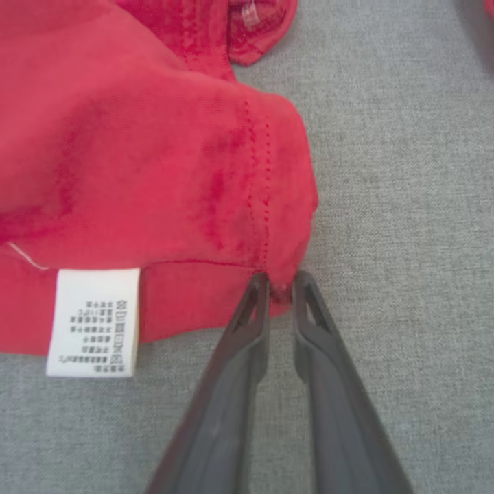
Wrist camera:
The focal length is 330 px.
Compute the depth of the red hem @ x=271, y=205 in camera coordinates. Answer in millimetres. Estimated at 101 mm.
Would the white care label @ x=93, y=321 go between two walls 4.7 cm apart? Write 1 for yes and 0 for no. 1
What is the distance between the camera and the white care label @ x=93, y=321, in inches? That's 4.0 in.
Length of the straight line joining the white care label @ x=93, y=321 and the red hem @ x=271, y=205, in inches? Roughly 2.5 in in a straight line.
